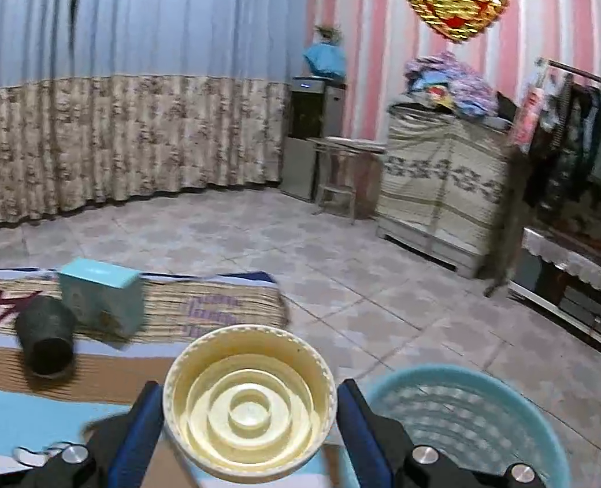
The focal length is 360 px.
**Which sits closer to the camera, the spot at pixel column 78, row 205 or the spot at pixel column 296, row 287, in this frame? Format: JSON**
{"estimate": "spot at pixel column 296, row 287"}

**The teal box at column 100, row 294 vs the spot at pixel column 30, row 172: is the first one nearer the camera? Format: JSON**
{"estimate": true}

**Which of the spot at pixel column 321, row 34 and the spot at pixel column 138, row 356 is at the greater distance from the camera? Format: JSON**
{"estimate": "spot at pixel column 321, row 34"}

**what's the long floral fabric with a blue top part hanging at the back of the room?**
a curtain

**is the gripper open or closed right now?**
it's partly open, with its jaws apart around a round cream object.

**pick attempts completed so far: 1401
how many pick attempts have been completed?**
1401 pick attempts have been completed so far.

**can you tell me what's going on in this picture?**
a gripper is holding a round cream-colored piece in a tiled room, with a striped cloth, a small teal box and a teal basket nearby.

